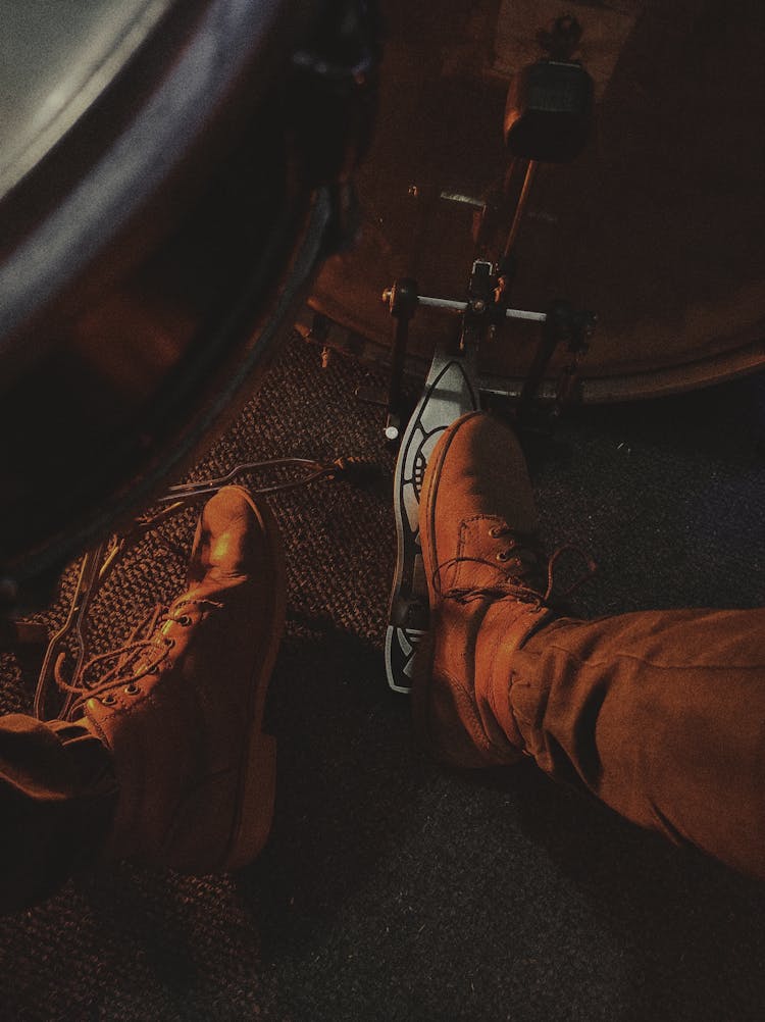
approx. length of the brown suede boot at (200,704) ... 28.9 cm
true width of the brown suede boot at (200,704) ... 13.2 cm
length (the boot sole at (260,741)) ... 27.4 cm
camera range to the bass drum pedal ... 82.8 cm
